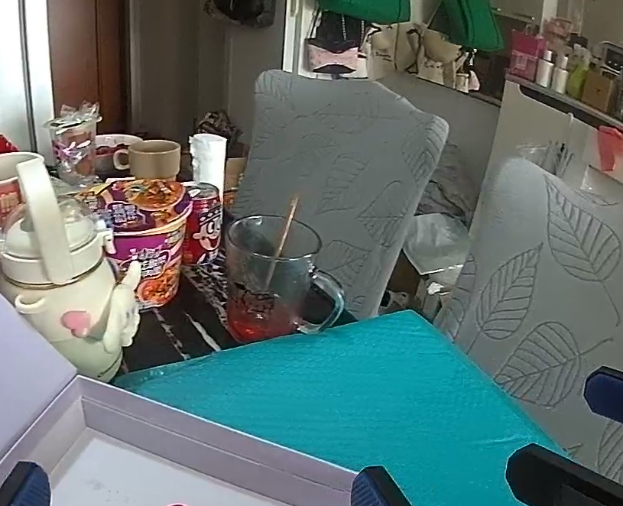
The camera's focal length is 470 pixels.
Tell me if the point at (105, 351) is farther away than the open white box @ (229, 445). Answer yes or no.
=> Yes
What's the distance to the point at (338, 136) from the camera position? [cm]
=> 83.7 cm
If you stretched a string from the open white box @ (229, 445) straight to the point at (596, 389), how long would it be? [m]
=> 0.223 m
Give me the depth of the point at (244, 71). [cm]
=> 222.9 cm
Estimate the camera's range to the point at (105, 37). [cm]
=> 327.0 cm
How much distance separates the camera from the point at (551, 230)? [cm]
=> 52.8 cm
